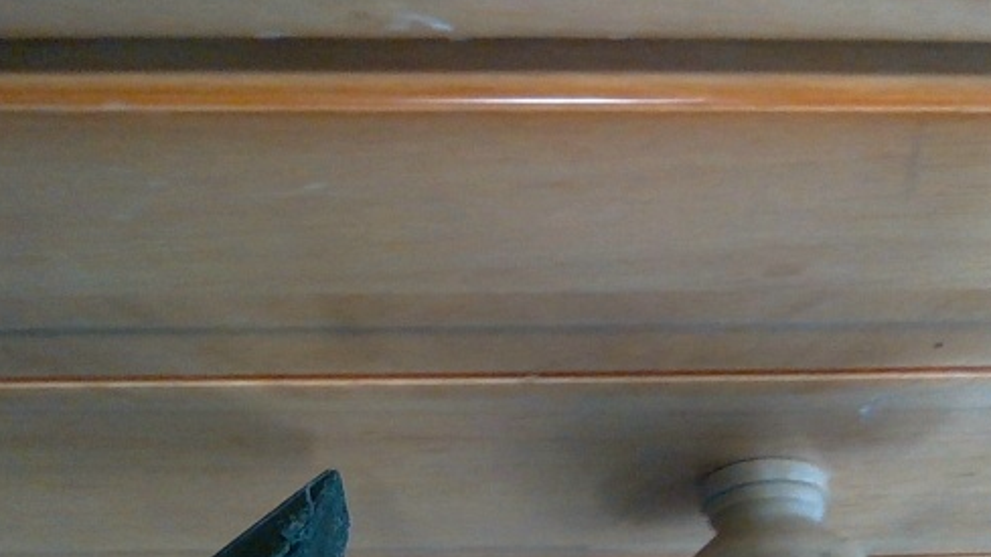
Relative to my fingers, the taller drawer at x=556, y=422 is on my left.
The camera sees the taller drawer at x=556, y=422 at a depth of 10.0cm.
